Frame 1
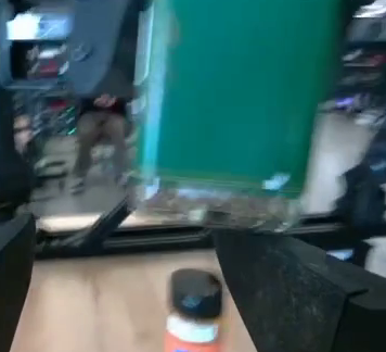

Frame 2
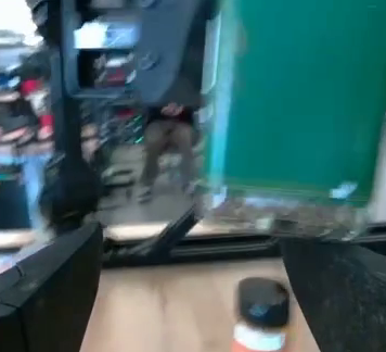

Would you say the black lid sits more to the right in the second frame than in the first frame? yes
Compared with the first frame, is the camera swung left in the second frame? yes
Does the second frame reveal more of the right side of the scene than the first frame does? no
